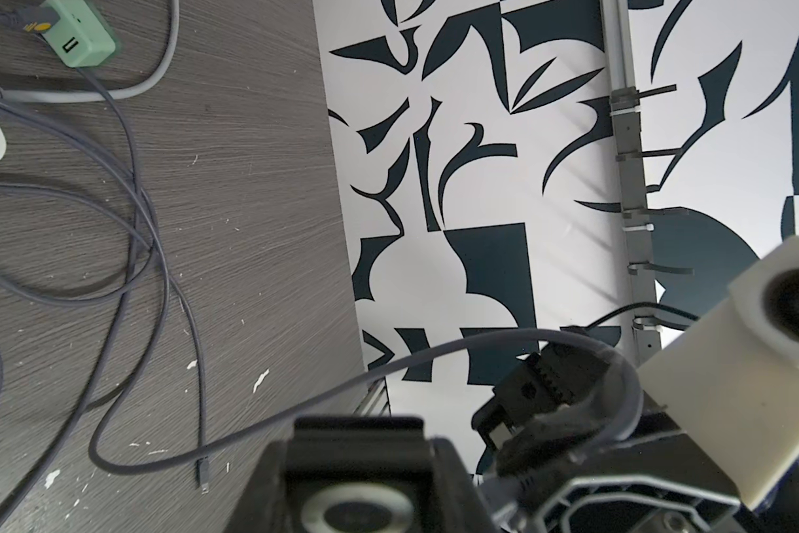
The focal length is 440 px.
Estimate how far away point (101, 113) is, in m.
0.365
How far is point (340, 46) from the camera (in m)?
0.807
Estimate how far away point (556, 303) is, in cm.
71.8
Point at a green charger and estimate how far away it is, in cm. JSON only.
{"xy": [84, 42], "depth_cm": 31.6}
